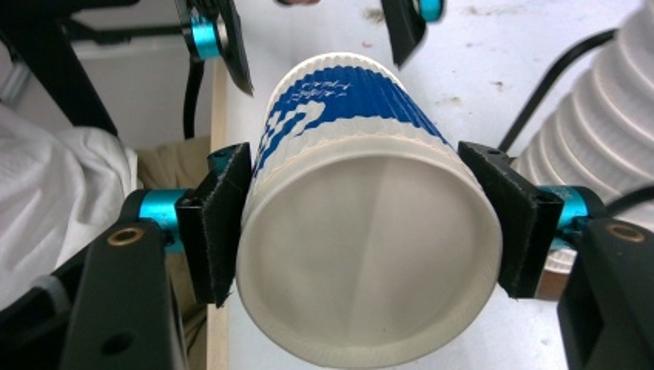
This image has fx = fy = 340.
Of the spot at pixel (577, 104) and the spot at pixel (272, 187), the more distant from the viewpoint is the spot at pixel (577, 104).
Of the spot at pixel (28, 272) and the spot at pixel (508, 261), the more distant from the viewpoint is the spot at pixel (28, 272).
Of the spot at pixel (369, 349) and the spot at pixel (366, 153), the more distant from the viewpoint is the spot at pixel (369, 349).
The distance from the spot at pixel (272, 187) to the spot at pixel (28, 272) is 27.5 cm.
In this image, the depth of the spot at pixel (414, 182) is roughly 6.9 cm.
